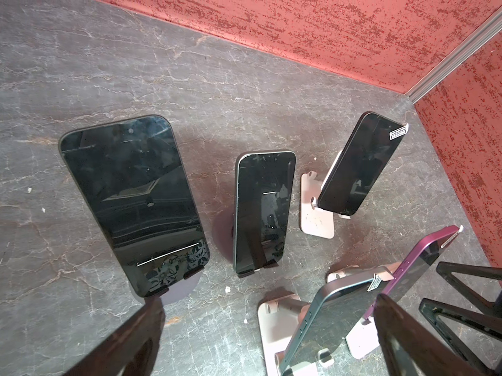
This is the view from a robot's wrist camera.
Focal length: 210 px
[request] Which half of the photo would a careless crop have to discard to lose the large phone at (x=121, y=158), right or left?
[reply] Left.
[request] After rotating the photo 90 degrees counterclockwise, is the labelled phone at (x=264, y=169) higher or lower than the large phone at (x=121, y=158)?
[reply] Higher.
